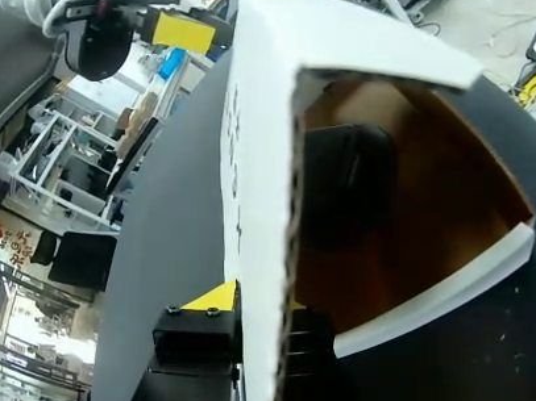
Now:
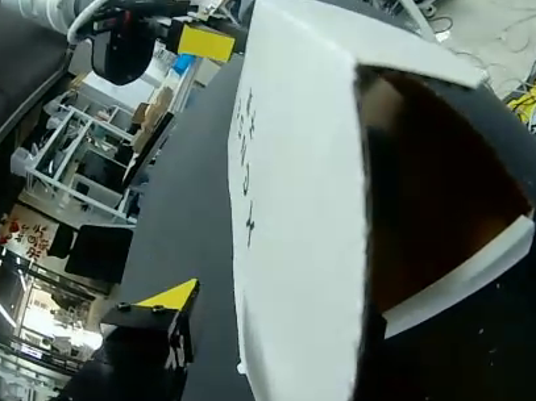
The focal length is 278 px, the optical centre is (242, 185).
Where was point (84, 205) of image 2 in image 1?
[68, 212]
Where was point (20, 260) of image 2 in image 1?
[4, 267]
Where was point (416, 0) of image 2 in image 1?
[405, 6]
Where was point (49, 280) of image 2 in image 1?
[33, 288]
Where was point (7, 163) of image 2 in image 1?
out of view
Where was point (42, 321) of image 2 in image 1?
[27, 329]
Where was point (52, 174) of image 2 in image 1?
[35, 179]
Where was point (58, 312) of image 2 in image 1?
[42, 319]
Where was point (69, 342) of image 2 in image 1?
[53, 350]
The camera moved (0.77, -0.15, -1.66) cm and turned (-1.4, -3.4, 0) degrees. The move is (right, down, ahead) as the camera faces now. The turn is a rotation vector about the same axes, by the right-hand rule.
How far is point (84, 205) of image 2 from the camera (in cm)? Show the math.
In image 1: (68, 212)
Lens distortion: too large to triangulate
Depth by eye ~ 297.2 cm
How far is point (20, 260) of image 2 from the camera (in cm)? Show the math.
In image 1: (4, 267)
Lens distortion: too large to triangulate
Depth by eye ~ 220.2 cm
